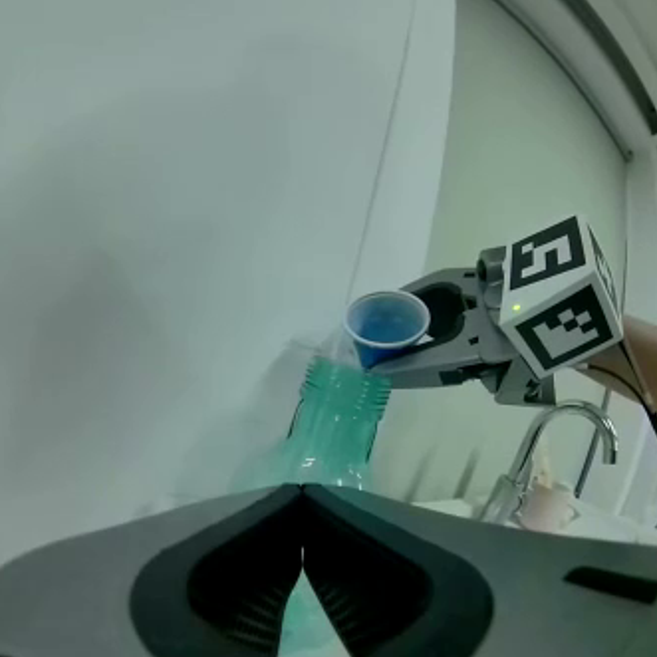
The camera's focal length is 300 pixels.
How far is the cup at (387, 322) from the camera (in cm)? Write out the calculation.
Actual size ≈ 7.3 cm
Edge pixels: (352, 338), (426, 305)
Apparent size = √((426 − 352)² + (338 − 305)²) = 81 px
Depth = focal length × actual size / apparent size = 300 × 7.3 / 81 = 27.0 cm
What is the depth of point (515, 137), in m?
0.647
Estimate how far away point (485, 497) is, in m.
0.472
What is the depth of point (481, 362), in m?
0.195
